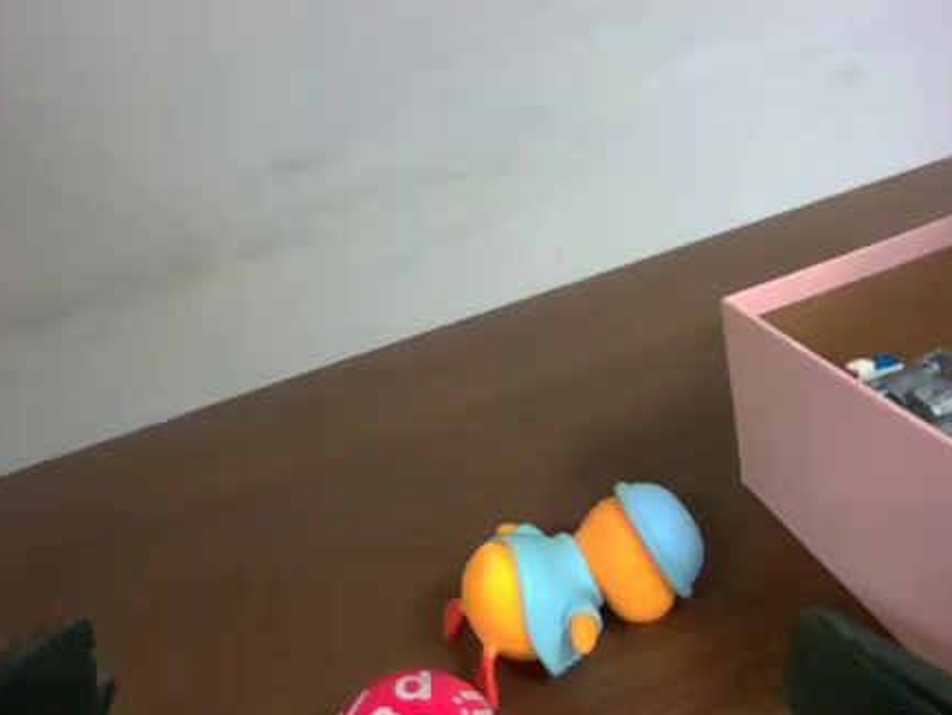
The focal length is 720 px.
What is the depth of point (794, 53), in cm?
57.2
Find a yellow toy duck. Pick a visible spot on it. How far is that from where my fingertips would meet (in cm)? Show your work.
Where the fingertips would meet: at (444, 650), depth ≈ 9.5 cm
Yellow toy duck: at (539, 579), depth ≈ 28.6 cm
Ahead = object depth - fingertip depth = 28.6 - 9.5 = 19.1 cm
Right of the fingertips ≈ 3.6 cm
Down from the fingertips ≈ 3.9 cm
Total distance = sqrt(ahead^2 + right^2 + down^2) = sqrt(19.1^2 + 3.6^2 + 3.9^2) = 19.8 cm
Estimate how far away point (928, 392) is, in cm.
24.9
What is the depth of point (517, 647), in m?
0.286
